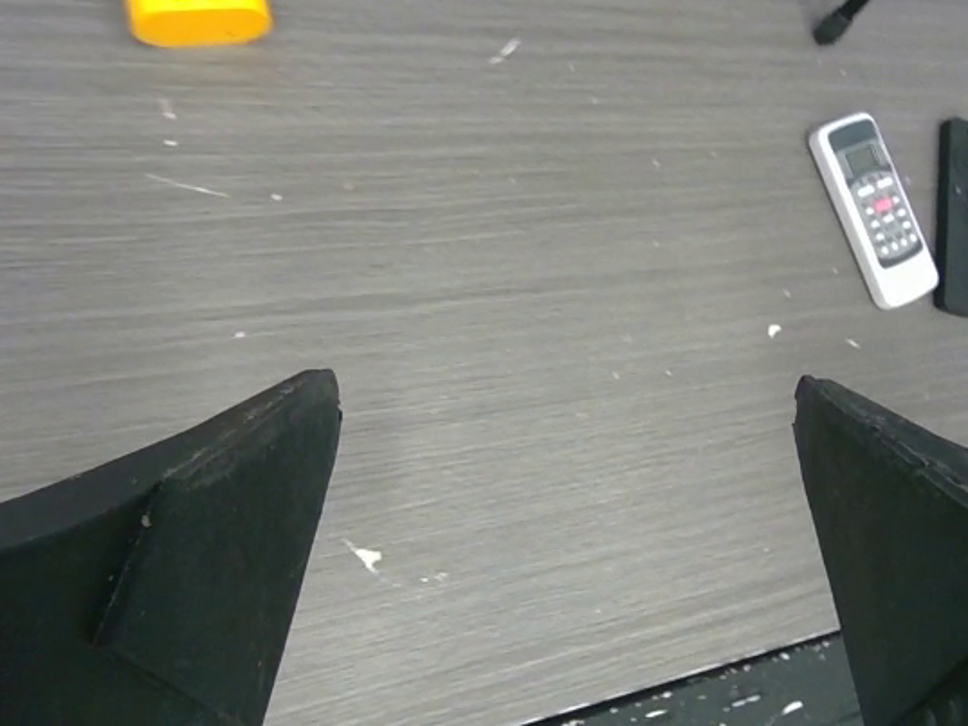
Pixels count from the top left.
Input: Longest side of the remote @ (862,181) — how long? No need to be exact. Tell me briefly.
Output: Lengthwise, the remote @ (862,181) comes in at around 13 cm.
